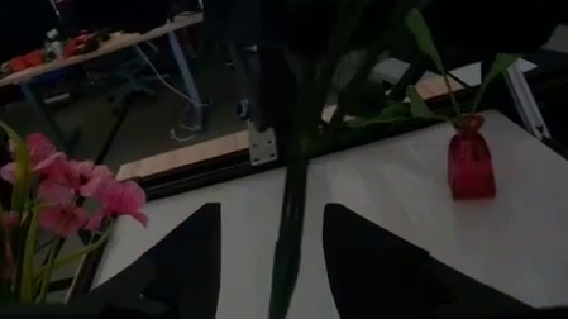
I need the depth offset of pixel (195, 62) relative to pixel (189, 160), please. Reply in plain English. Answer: The front-to-back separation from pixel (189, 160) back to pixel (195, 62) is 322.1 cm.
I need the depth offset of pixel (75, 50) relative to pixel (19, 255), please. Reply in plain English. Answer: The front-to-back separation from pixel (19, 255) back to pixel (75, 50) is 252.8 cm.
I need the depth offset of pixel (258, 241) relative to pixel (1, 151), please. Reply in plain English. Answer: The front-to-back separation from pixel (1, 151) back to pixel (258, 241) is 41.2 cm.
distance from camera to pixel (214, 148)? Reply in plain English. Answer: The depth of pixel (214, 148) is 88.0 cm.
